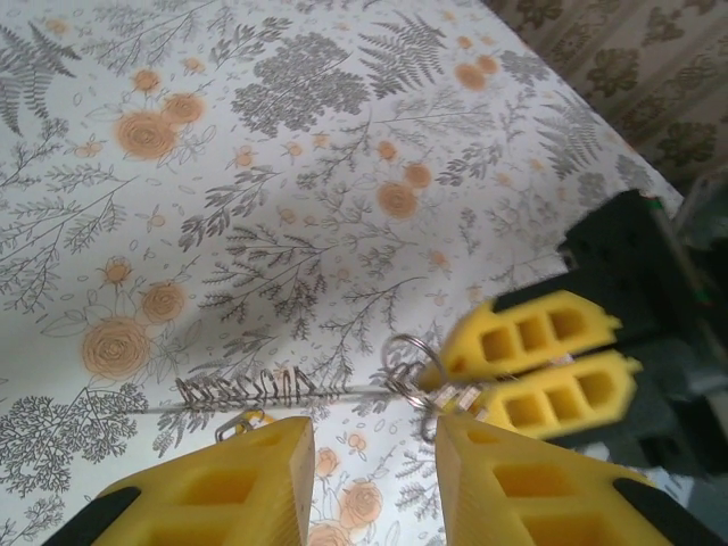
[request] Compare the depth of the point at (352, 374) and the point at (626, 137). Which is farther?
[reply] The point at (626, 137) sits farther back.
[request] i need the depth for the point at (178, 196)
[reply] Approximately 34.7 centimetres.
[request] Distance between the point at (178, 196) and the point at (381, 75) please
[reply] The distance is about 25.8 centimetres.
